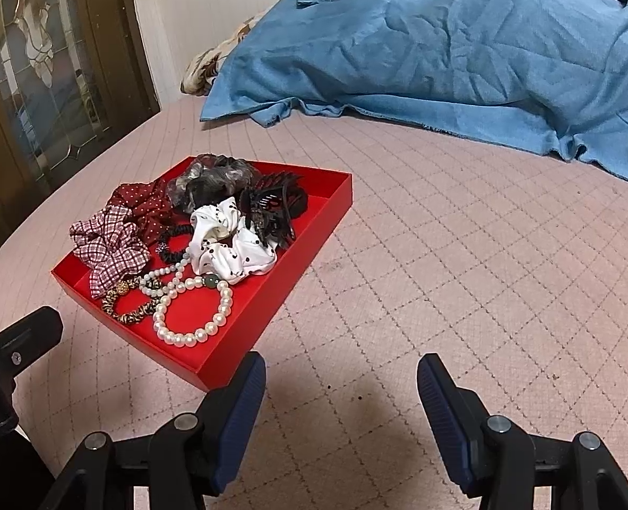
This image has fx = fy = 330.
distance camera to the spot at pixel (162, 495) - 5 centimetres
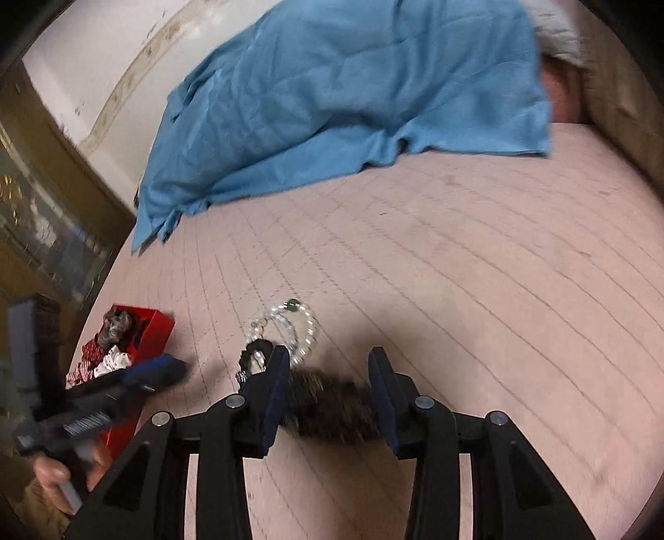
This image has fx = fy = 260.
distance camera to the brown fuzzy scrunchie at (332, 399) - 13 centimetres
